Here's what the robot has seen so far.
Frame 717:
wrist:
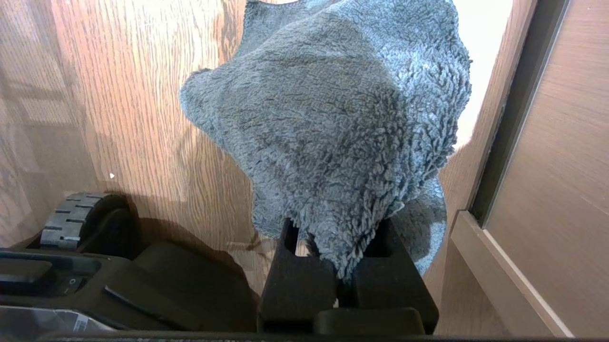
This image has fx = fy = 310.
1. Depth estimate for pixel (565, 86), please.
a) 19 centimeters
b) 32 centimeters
b
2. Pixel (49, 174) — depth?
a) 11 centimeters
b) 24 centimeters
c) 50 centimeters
c
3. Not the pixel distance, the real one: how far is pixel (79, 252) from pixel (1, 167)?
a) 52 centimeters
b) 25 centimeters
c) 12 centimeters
b
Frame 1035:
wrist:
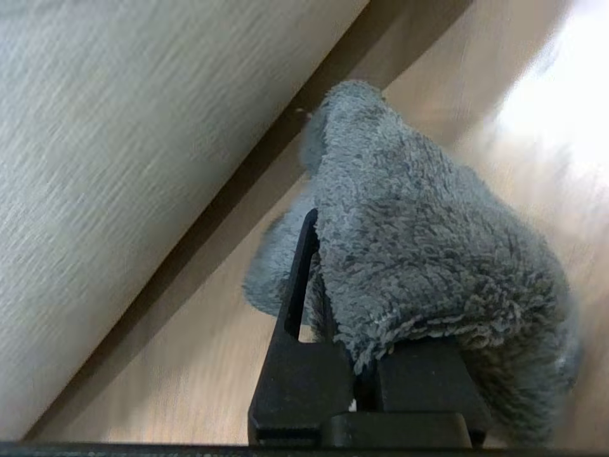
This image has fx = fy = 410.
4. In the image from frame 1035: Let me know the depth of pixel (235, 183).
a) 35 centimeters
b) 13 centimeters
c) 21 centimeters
c
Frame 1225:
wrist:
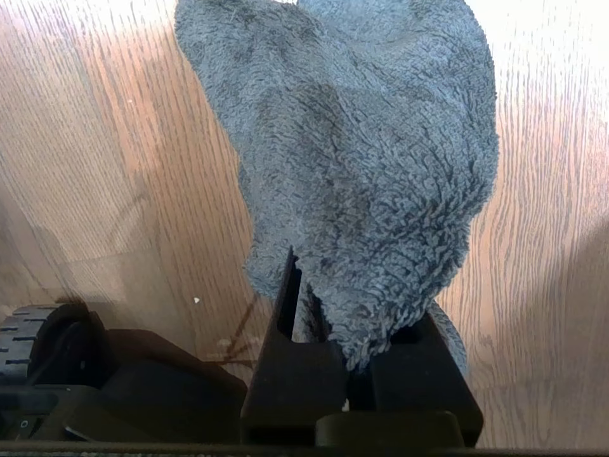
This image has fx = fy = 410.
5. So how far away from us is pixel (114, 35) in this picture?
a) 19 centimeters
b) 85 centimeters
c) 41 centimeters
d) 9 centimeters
c
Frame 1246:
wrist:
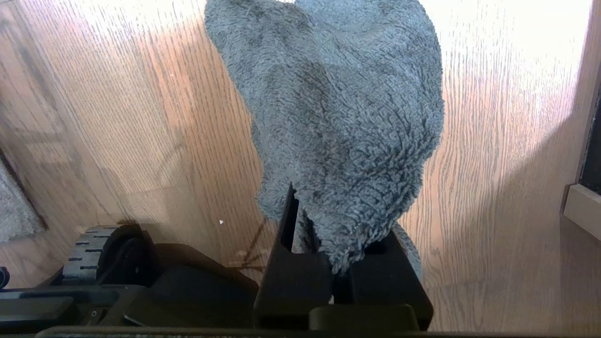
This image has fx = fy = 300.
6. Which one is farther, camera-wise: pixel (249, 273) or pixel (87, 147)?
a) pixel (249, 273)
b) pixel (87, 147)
a
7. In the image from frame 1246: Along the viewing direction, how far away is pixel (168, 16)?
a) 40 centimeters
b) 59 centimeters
a
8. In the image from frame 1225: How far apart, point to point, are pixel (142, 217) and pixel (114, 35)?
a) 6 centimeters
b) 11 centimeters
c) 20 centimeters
c
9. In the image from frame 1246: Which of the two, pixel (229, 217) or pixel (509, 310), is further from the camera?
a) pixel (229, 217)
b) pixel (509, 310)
b
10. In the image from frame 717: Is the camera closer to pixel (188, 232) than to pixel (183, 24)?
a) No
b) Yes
a
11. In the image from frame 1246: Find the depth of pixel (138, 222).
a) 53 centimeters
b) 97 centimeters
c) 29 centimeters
a
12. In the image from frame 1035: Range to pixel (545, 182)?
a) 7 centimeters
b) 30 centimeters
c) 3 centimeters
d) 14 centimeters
d
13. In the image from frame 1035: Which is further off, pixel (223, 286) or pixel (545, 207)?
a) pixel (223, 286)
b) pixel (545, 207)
a
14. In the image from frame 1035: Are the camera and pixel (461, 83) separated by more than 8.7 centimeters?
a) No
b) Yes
b
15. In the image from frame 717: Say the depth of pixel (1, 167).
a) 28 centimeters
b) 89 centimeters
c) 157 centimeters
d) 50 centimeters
d
